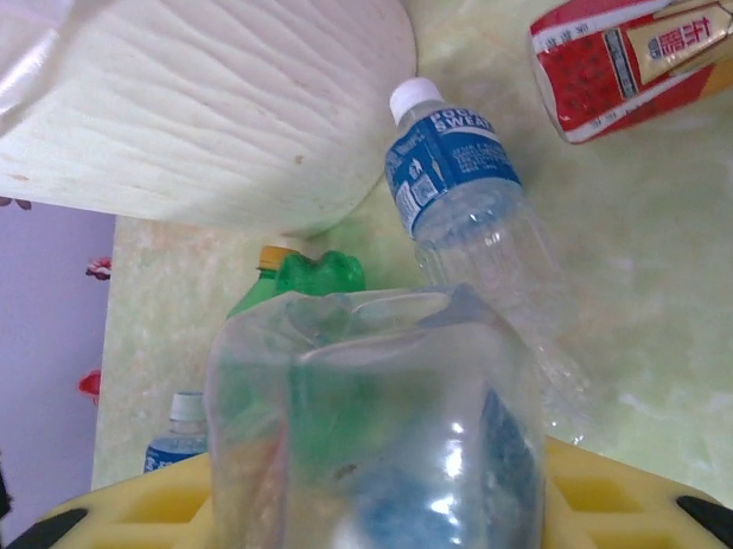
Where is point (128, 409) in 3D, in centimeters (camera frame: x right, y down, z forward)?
(-28.7, 16.3, 55.7)

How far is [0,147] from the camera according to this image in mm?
192

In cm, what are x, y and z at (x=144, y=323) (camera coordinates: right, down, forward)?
(-27.1, 5.9, 56.1)

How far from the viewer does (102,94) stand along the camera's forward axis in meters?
0.191

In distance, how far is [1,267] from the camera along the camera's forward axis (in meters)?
0.622

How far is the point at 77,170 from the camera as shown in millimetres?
219

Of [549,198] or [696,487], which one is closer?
[696,487]

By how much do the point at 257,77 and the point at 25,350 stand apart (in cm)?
61.1

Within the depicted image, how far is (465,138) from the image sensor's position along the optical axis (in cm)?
22.5

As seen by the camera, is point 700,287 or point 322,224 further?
point 322,224

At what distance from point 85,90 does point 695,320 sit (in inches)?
10.77

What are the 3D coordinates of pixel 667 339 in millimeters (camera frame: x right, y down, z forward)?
(134, 29, 202)

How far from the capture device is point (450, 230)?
0.214m

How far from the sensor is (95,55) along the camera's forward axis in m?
0.179

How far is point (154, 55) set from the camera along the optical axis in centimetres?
19.2

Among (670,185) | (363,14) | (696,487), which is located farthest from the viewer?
(363,14)

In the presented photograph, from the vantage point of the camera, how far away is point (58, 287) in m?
0.669

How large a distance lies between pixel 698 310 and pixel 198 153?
246 millimetres

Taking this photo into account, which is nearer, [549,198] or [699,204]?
[699,204]

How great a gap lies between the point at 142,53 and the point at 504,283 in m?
0.182

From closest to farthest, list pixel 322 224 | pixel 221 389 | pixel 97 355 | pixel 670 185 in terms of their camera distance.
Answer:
pixel 221 389, pixel 670 185, pixel 322 224, pixel 97 355

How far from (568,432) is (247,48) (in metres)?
0.242

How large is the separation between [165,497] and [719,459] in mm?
213
